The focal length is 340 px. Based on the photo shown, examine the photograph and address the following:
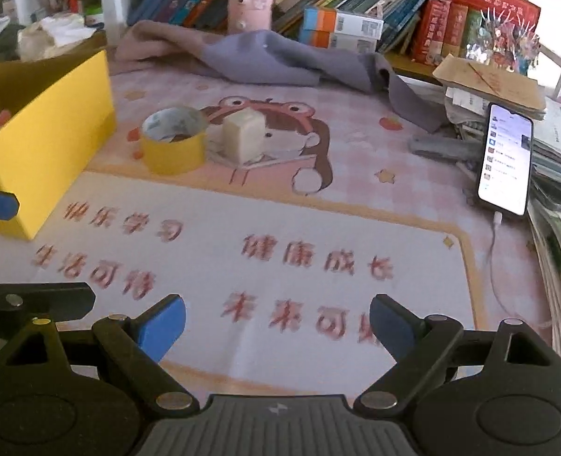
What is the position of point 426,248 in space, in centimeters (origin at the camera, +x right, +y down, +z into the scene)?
(14.3, 2.1, 32.3)

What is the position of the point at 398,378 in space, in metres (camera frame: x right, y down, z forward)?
(0.024, 0.031, 0.063)

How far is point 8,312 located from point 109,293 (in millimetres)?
187

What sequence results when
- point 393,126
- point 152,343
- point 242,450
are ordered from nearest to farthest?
1. point 242,450
2. point 152,343
3. point 393,126

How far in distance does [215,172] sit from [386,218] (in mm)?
190

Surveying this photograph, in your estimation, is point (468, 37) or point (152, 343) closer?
point (152, 343)

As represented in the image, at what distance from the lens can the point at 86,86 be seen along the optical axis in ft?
1.090

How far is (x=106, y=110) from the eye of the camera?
0.387 metres

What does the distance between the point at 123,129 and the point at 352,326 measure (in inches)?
14.90

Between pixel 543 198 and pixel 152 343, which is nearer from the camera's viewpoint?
pixel 152 343

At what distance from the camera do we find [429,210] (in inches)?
14.18

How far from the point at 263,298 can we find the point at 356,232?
0.115 metres

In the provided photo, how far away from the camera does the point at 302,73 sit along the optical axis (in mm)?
532

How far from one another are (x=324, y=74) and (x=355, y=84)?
0.055 m

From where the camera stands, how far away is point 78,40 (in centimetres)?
48.3

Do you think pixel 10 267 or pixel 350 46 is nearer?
pixel 10 267

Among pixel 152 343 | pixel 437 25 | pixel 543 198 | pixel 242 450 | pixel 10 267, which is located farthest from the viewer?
pixel 437 25

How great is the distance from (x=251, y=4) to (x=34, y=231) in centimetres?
50.1

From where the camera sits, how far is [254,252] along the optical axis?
305 millimetres

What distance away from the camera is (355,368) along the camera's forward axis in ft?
0.782

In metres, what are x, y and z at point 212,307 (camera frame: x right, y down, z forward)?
(-0.053, 0.062, 0.265)

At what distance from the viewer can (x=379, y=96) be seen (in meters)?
0.547

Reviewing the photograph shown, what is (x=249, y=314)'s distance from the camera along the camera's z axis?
26.4 centimetres
